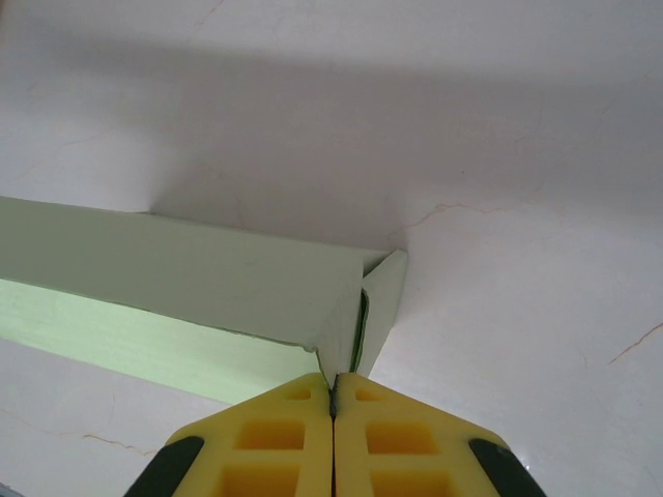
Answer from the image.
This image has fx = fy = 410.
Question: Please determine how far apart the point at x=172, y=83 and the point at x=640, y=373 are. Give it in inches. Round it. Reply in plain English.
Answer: The straight-line distance between the point at x=172, y=83 and the point at x=640, y=373 is 11 inches.

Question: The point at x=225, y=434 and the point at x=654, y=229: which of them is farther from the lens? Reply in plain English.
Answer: Between the point at x=225, y=434 and the point at x=654, y=229, the one lying at greater depth is the point at x=654, y=229.

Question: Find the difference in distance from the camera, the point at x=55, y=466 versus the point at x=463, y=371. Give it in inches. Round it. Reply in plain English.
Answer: From the camera, the point at x=55, y=466 is more distant than the point at x=463, y=371 by 3 inches.

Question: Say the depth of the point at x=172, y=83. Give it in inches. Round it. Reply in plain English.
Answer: The estimated depth of the point at x=172, y=83 from the camera is 9 inches.

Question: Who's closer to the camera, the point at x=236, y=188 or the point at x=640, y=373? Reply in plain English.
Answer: Of the point at x=236, y=188 and the point at x=640, y=373, nearest the camera position is the point at x=640, y=373.

